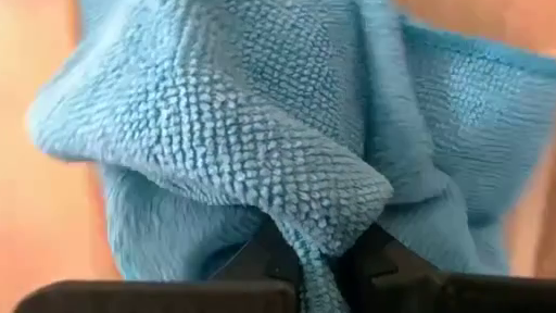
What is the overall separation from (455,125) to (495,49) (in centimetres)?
2.7

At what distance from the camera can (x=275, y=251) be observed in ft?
0.228

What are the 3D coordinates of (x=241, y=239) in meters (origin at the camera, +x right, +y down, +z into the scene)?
(-0.009, 0.022, 0.092)

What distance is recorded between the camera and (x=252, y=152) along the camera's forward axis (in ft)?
0.249

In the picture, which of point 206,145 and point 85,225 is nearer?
point 206,145

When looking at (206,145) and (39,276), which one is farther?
(39,276)

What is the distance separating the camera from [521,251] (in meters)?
0.134

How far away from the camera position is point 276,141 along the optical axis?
0.252 feet

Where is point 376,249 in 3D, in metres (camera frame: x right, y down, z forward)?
(0.020, 0.019, 0.071)

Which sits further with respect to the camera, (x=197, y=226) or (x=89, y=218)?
(x=89, y=218)

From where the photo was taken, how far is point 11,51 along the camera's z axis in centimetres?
13.7

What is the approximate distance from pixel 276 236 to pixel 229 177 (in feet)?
0.053

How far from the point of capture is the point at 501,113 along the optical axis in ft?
0.371

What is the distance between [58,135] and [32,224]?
88mm

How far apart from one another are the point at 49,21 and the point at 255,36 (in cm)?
9.5

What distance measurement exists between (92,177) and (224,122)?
0.096 m

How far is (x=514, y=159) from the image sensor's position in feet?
0.382

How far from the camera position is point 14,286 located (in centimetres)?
16.1

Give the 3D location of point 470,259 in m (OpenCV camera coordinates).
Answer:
(0.058, 0.031, 0.106)

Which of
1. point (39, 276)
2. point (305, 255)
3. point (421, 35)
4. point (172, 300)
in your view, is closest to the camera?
point (172, 300)

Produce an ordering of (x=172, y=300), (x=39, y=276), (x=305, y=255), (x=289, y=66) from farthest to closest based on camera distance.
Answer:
(x=39, y=276), (x=289, y=66), (x=305, y=255), (x=172, y=300)

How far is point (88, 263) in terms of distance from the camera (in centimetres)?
15.4
